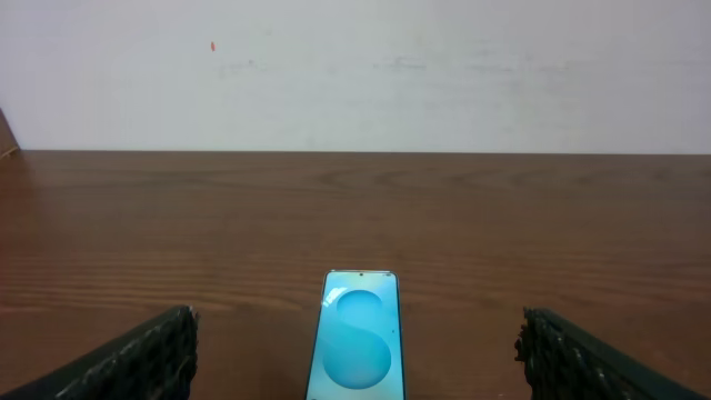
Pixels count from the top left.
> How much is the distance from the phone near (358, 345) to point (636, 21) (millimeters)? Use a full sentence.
A string stretched from the phone near (358, 345) to point (636, 21) would measure 627 millimeters.
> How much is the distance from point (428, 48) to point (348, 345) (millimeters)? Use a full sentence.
A string stretched from point (428, 48) to point (348, 345) would measure 449 millimeters.
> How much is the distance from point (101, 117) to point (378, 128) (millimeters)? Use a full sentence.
A string stretched from point (101, 117) to point (378, 128) would measure 451 millimeters.
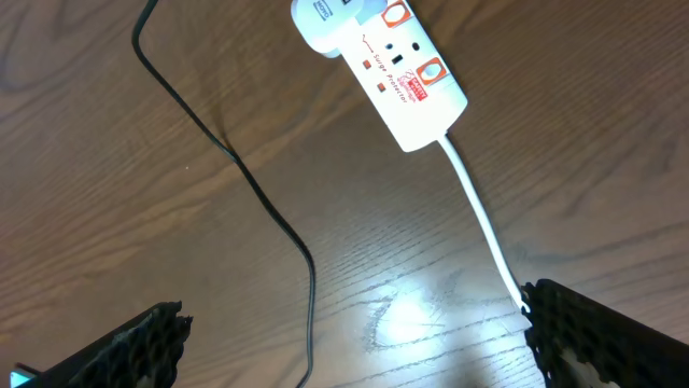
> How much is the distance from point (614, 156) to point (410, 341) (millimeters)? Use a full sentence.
A string stretched from point (614, 156) to point (410, 341) would measure 244 millimeters.
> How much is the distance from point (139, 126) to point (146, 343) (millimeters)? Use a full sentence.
A string stretched from point (139, 126) to point (146, 343) would measure 353 millimeters.
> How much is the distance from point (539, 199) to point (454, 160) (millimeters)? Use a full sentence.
A string stretched from point (539, 199) to point (454, 160) would measure 81 millimeters.
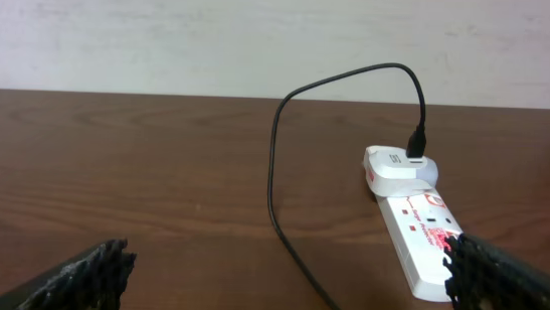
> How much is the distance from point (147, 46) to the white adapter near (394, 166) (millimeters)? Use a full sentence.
A string stretched from point (147, 46) to the white adapter near (394, 166) would measure 469 millimeters.
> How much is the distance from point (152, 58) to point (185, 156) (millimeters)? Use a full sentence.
A string stretched from point (152, 58) to point (185, 156) would measure 248 millimeters.
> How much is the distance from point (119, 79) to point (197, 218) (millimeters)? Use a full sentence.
A string stretched from point (119, 79) to point (197, 218) would measure 396 millimeters.
